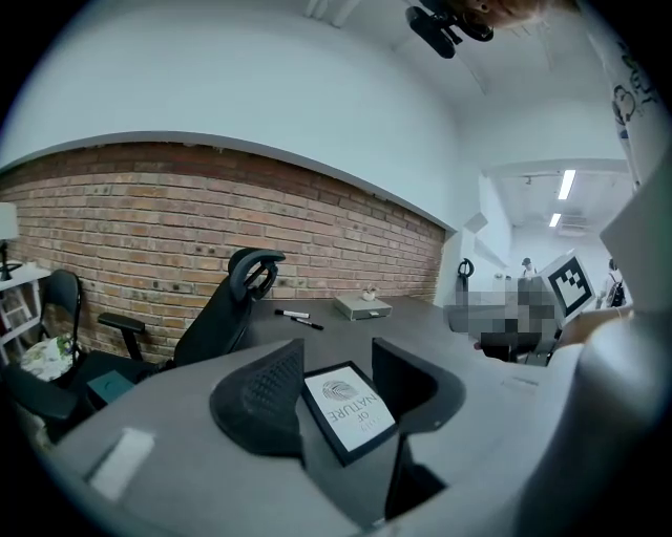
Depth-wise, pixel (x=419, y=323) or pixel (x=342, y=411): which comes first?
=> pixel (x=342, y=411)
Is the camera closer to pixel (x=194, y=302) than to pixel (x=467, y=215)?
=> yes
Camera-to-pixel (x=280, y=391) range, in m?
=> 0.068 meters
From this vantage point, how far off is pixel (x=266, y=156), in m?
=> 0.622 meters
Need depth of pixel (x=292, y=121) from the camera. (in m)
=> 0.530 meters
